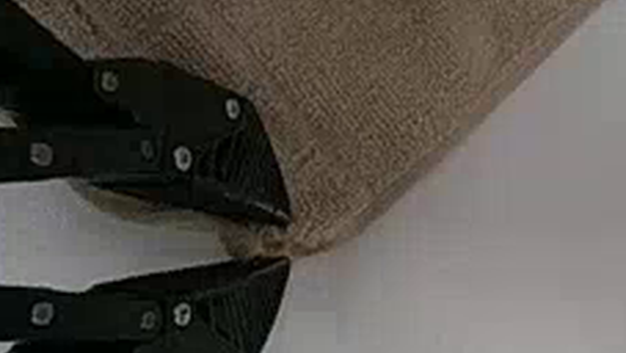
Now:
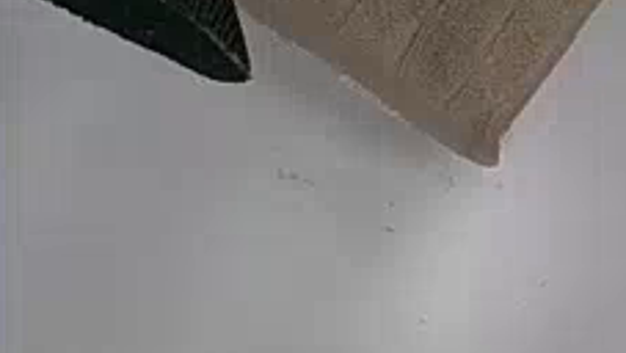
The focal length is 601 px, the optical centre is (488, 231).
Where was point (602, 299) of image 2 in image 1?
out of view
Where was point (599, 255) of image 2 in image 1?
out of view
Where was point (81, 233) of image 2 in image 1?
out of view
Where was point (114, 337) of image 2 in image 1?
out of view
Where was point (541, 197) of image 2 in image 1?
out of view
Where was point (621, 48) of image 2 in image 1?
out of view
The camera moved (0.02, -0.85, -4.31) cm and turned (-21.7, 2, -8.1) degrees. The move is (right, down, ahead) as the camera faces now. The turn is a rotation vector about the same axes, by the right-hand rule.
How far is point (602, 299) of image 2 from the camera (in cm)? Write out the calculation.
In image 1: out of view, so can't triangulate
Estimated depth ≈ 36.7 cm
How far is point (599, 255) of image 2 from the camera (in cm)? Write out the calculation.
In image 1: out of view, so can't triangulate
Estimated depth ≈ 34.6 cm
